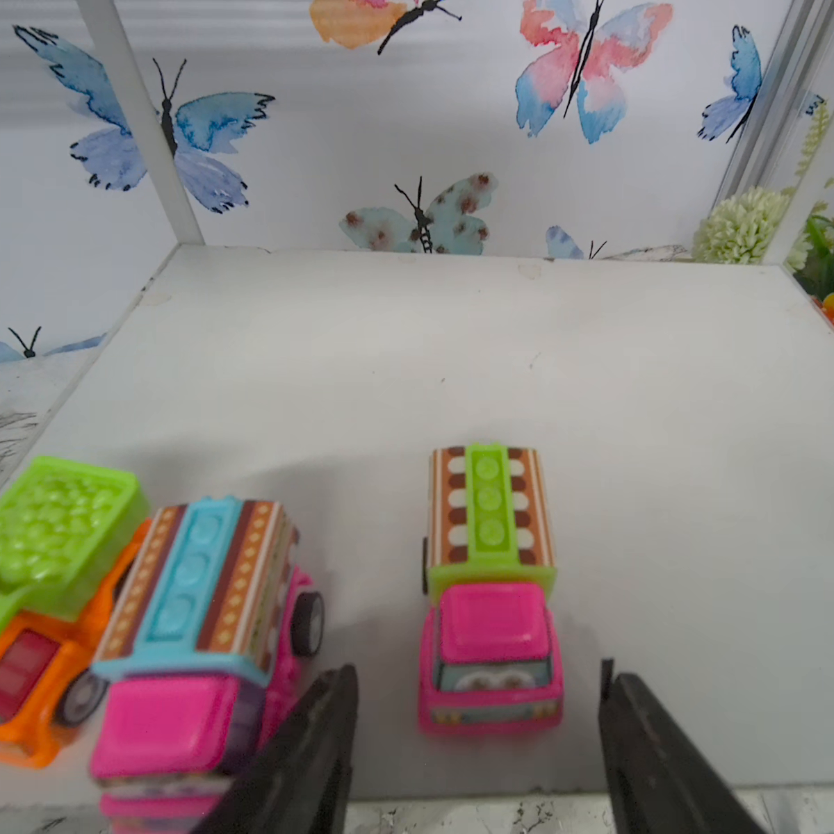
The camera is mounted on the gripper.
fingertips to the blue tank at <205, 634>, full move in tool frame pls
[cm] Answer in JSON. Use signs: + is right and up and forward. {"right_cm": -4.4, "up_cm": 2.5, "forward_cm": -0.8}
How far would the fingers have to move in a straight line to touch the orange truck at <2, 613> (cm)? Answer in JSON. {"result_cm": 8.5}
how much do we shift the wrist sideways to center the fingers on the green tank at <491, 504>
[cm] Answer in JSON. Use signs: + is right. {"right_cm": 0.3}
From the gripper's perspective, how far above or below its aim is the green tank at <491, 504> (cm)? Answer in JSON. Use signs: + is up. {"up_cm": 3.2}
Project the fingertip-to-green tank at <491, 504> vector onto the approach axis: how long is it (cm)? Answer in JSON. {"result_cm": 1.6}
